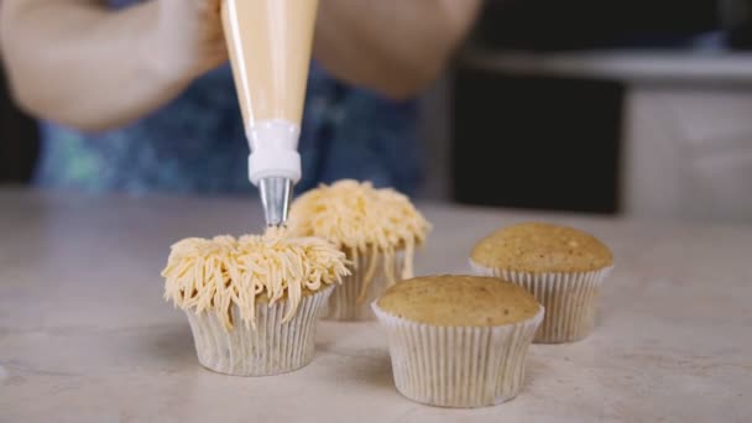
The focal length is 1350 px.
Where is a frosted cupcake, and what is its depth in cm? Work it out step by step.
Pixel: (254, 297)
Edge pixels: (165, 297), (330, 292)
Size in pixels = √((330 - 165)² + (297 - 292)²) = 165 px
Actual size ≈ 7.1 cm
Depth = focal length · actual size / size in pixels = 1350 · 7.1 / 165 = 58.1 cm
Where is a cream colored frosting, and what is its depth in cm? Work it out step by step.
Pixel: (249, 271)
Edge pixels: (165, 281), (345, 264)
Size in pixels = √((345 - 165)² + (281 - 264)²) = 181 px
Actual size ≈ 7.7 cm
Depth = focal length · actual size / size in pixels = 1350 · 7.7 / 181 = 57.4 cm
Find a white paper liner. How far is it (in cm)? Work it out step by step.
Pixel: (458, 360)
Edge pixels: (391, 356), (523, 364)
Size in pixels = √((523 - 391)² + (364 - 356)²) = 132 px
Actual size ≈ 5.4 cm
Depth = focal length · actual size / size in pixels = 1350 · 5.4 / 132 = 55.2 cm
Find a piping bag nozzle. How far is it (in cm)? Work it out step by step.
Pixel: (275, 199)
Edge pixels: (275, 177), (276, 225)
Size in pixels = √((276 - 275)² + (225 - 177)²) = 48 px
Actual size ≈ 2.1 cm
Depth = focal length · actual size / size in pixels = 1350 · 2.1 / 48 = 59.1 cm
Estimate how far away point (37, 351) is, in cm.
60.5
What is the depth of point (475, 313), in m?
0.54
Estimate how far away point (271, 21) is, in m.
0.58
